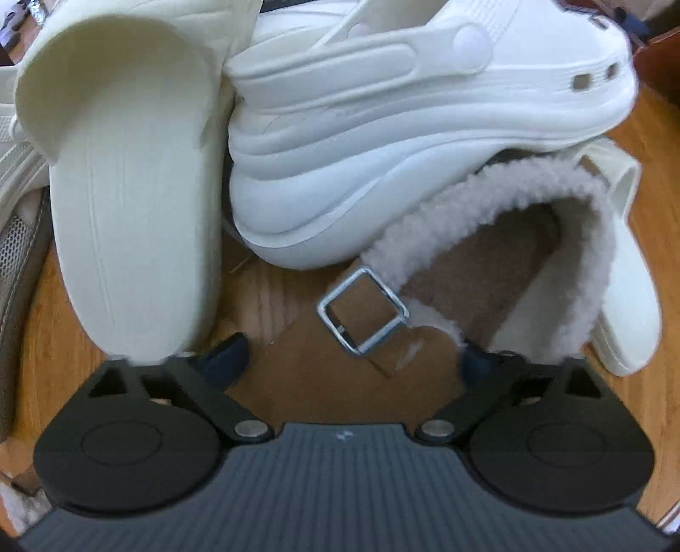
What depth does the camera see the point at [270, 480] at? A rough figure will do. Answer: ~4 cm
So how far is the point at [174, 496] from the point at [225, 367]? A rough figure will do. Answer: ~8 cm
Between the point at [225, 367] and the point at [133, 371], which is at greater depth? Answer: the point at [225, 367]
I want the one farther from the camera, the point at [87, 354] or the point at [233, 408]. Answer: the point at [87, 354]
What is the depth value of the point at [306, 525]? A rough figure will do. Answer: ~4 cm
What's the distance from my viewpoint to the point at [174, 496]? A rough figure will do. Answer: ~4 cm
